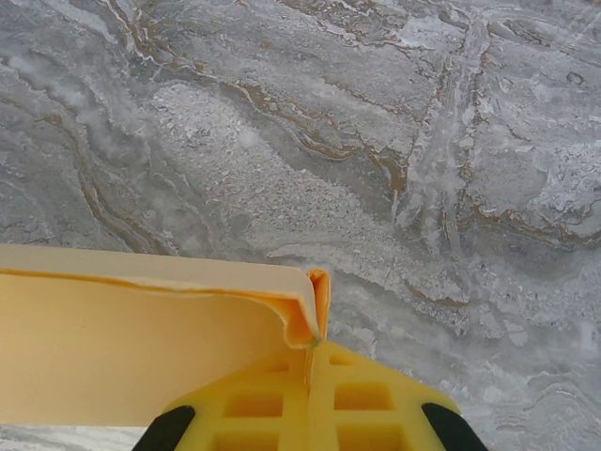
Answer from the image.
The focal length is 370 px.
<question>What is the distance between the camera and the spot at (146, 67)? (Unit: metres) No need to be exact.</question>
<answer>About 0.23 metres</answer>
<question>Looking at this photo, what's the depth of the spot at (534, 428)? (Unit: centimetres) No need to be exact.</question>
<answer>About 20 centimetres</answer>
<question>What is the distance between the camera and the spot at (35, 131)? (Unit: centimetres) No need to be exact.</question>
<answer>About 21 centimetres</answer>
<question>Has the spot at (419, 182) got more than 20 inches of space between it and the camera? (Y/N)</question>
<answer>N</answer>
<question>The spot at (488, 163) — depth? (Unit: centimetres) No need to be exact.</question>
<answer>About 25 centimetres</answer>
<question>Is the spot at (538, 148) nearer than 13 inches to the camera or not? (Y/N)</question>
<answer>Y</answer>
